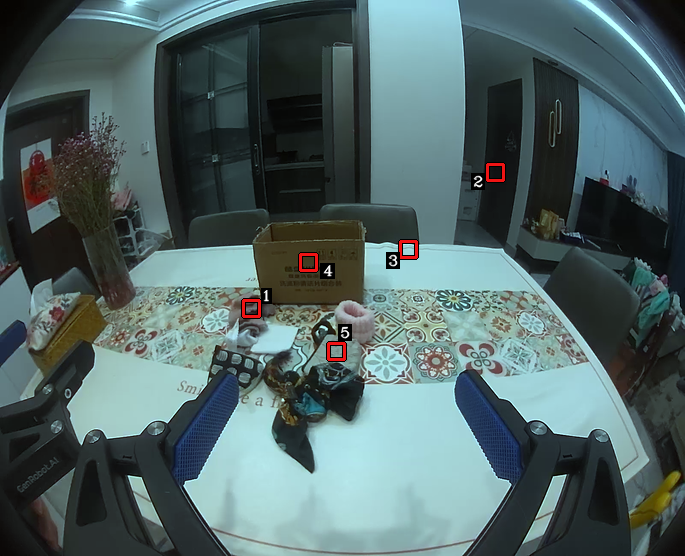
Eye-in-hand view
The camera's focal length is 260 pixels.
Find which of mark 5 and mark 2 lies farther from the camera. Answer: Mark 2.
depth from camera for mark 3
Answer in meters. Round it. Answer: Approx. 0.85 meters.
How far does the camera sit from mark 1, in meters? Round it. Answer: Approx. 0.53 meters.
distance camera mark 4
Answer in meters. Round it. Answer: Approx. 0.53 meters.
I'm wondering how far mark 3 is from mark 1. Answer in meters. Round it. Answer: Approx. 0.55 meters.
